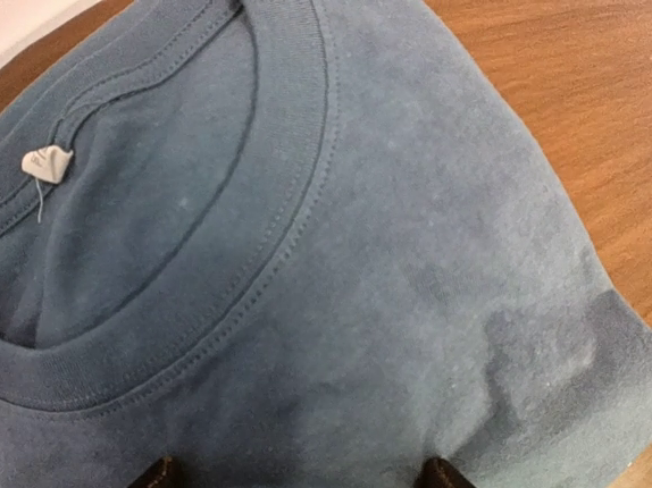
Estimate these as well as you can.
Input: How far is the fingertip position from the small pale tag? In cm, please. A rough figure will do.
Output: 12 cm in a straight line.
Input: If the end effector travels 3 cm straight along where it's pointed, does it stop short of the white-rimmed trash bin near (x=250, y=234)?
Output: I can't find the white-rimmed trash bin in this picture.
